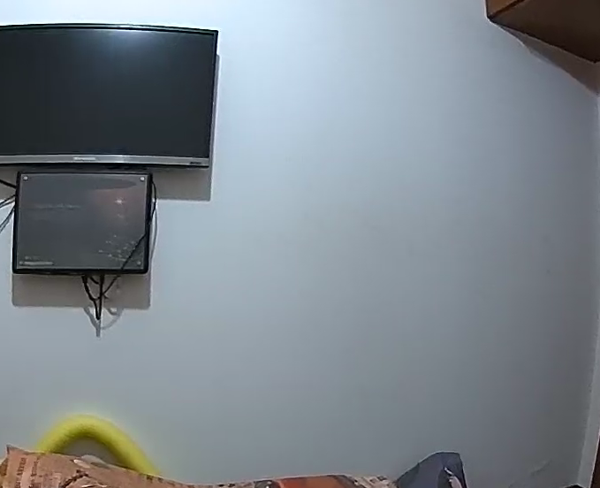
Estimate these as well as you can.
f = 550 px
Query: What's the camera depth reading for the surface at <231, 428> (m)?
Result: 1.59
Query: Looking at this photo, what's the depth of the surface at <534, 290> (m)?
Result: 1.99
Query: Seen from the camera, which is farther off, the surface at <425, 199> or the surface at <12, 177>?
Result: surface at <425, 199>
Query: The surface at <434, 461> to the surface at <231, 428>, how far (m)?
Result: 0.67
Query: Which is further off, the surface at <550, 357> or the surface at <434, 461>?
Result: surface at <550, 357>
